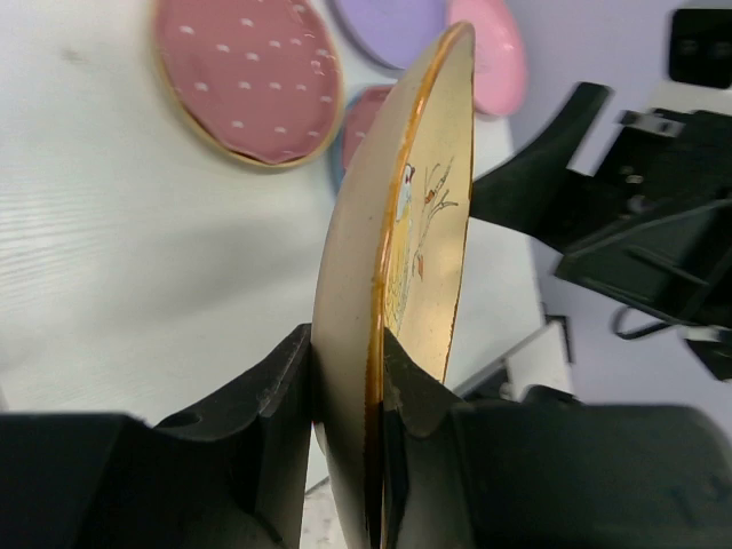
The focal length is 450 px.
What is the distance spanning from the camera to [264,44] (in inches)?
16.90

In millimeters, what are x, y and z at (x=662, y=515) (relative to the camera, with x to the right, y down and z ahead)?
(20, 16, 29)

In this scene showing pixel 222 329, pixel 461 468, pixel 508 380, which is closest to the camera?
pixel 461 468

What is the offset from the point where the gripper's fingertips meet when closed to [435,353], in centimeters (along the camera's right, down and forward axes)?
(4.7, 2.4, 10.1)

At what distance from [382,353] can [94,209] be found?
1.092 ft

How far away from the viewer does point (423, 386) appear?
0.300 ft

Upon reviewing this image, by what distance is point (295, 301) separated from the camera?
0.466m

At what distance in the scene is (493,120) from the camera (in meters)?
0.716

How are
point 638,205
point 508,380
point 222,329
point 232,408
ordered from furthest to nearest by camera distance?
point 508,380
point 222,329
point 638,205
point 232,408

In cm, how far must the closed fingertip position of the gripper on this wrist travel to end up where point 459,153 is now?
11.9

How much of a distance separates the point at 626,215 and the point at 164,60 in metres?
0.357

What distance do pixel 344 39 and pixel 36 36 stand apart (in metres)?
0.311

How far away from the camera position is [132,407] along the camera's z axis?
362 millimetres

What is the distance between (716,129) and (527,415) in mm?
266

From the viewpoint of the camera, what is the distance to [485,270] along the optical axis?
682 mm

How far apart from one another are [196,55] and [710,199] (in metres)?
0.382

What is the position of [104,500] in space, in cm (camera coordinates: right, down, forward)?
(-1.7, 1.5, 3.0)

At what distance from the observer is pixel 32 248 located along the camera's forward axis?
1.062 ft

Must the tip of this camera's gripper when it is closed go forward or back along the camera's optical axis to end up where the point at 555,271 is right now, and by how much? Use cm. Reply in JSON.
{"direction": "forward", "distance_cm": 4.4}

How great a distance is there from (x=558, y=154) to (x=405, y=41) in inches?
15.56

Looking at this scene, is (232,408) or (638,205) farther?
(638,205)

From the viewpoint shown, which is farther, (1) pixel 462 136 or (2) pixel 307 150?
(2) pixel 307 150

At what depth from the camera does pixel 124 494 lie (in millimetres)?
32

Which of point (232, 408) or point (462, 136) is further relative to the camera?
point (462, 136)

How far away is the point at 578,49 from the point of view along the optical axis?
0.688m

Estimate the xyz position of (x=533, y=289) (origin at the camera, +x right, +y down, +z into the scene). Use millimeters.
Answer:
(299, 15, 773)

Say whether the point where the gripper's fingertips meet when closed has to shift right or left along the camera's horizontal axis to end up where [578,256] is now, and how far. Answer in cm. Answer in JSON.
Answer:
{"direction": "right", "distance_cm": 9.8}
